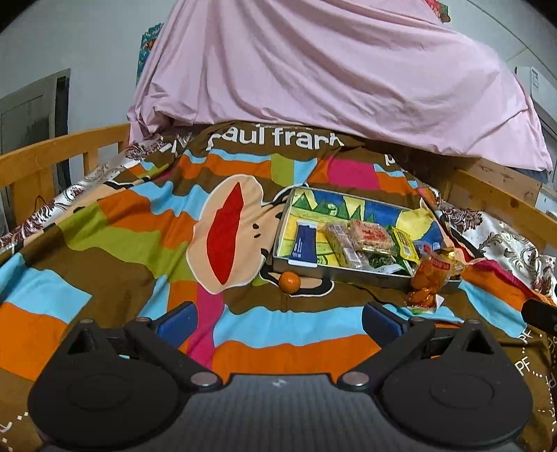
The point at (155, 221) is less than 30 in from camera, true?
yes
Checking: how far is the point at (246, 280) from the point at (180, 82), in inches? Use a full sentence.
The 3D distance between the point at (246, 280) and the point at (180, 82) comes to 29.3 in.
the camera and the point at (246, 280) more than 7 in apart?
yes
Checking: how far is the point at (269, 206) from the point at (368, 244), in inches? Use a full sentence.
As the crow flies, the point at (269, 206) to the point at (368, 244) is 8.4 in.
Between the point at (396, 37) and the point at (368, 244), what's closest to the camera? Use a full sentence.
In the comparison between the point at (396, 37) and the point at (368, 244), the closer to the camera is the point at (368, 244).
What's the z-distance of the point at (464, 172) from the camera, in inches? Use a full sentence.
The point at (464, 172) is at a depth of 25.4 in.
